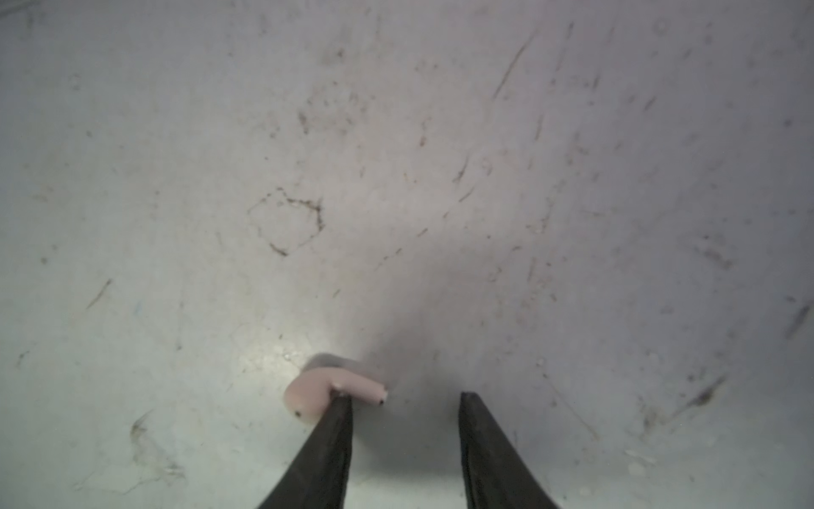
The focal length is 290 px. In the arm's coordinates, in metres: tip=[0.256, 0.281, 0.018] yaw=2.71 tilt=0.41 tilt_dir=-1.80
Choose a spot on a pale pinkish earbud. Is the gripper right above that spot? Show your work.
Pale pinkish earbud: pixel (317, 392)
Going straight down, the gripper lands at: (404, 405)
Gap right in the picture ≈ -0.030 m
Gap up in the picture ≈ 0.005 m
Picture right, in the arm's axes = (cos(yaw), sin(yaw)) = (cos(2.71), sin(2.71)) = (-0.908, 0.418)
Picture up, in the arm's axes = (-sin(yaw), cos(yaw)) = (-0.418, -0.908)
Move = gap right × picture right + gap up × picture up = -0.030 × (-0.908, 0.418) + 0.005 × (-0.418, -0.908) = (0.025, -0.017) m
Target = tip + move = (0.256, 0.281) + (0.025, -0.017) = (0.281, 0.264) m
Length of the move = √(0.025² + (-0.017)²) = 0.030 m
Lined up (within 0.02 m)? 0.030 ≥ 0.02, so no
